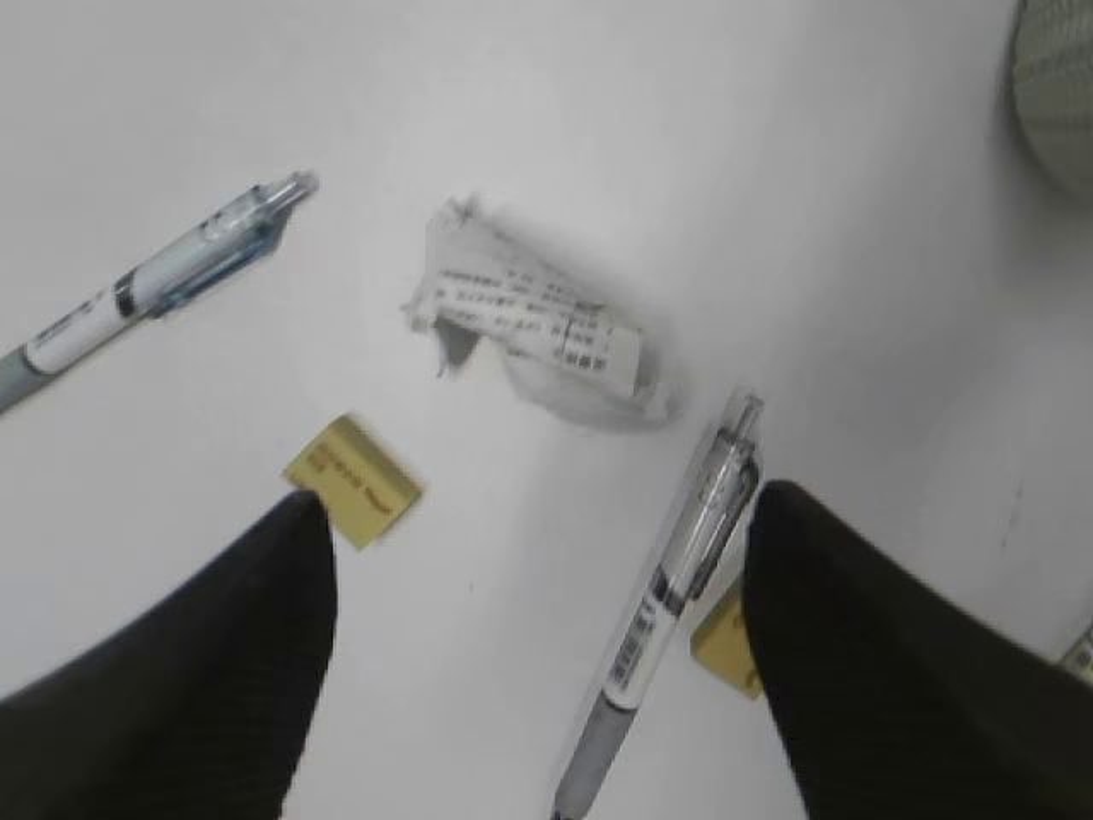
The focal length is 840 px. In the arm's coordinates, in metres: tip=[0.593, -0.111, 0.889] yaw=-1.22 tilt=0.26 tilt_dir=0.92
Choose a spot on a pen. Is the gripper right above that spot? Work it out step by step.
Pen: at (245, 231)
Going straight down, the gripper lands at: (588, 399)
Gap right in the image ≈ -0.091 m
Gap up in the image ≈ 0.042 m
Image right, in the arm's axes = (cos(yaw), sin(yaw)) = (cos(-1.22), sin(-1.22)) = (0.344, -0.939)
Image up, in the arm's axes = (-sin(yaw), cos(yaw)) = (0.939, 0.344)
Move = gap right · image right + gap up · image up = -0.091 · (0.344, -0.939) + 0.042 · (0.939, 0.344) = (0.008, 0.100) m
Goal = tip + move = (0.593, -0.111) + (0.008, 0.100) = (0.601, -0.011) m
Length of the move = √(0.008² + 0.100²) = 0.100 m
Lined up (within 0.02 m)? 0.100 ≥ 0.02, so no
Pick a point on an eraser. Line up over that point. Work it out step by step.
Eraser: at (362, 486)
Going straight down, the gripper lands at: (588, 399)
Gap right in the image ≈ -0.062 m
Gap up in the image ≈ -0.026 m
Image right, in the arm's axes = (cos(yaw), sin(yaw)) = (cos(-1.22), sin(-1.22)) = (0.344, -0.939)
Image up, in the arm's axes = (-sin(yaw), cos(yaw)) = (0.939, 0.344)
Move = gap right · image right + gap up · image up = -0.062 · (0.344, -0.939) + (-0.026) · (0.939, 0.344) = (-0.046, 0.049) m
Goal = tip + move = (0.593, -0.111) + (-0.046, 0.049) = (0.547, -0.062) m
Length of the move = √((-0.046)² + 0.049²) = 0.067 m
Lined up to begin with (within 0.02 m)? 0.067 ≥ 0.02, so no
